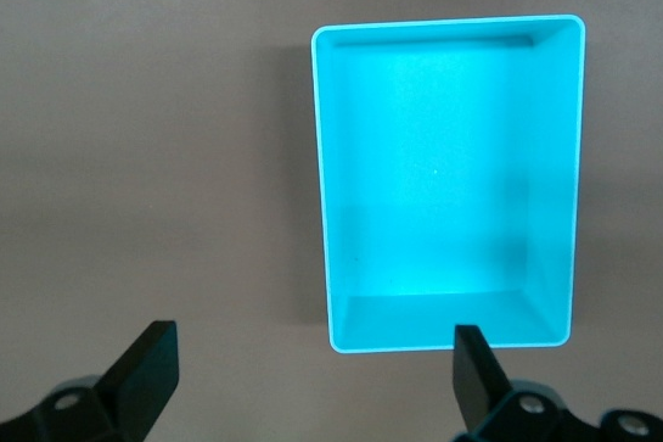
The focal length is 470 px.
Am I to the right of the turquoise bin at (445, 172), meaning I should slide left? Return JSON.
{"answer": false}
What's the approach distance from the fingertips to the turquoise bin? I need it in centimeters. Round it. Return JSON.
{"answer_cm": 38}
